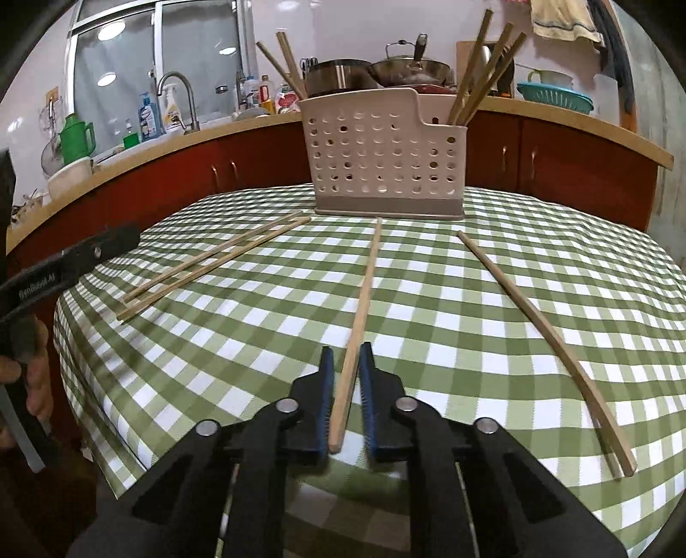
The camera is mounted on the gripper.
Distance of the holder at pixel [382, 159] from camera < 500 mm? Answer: Yes
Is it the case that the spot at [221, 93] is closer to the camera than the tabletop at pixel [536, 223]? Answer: No
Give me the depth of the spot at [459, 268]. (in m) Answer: 0.187 m
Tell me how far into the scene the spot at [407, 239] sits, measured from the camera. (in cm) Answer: 23.5 cm
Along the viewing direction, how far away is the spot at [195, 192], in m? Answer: 0.643 m
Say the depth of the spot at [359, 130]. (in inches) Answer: 9.4 in
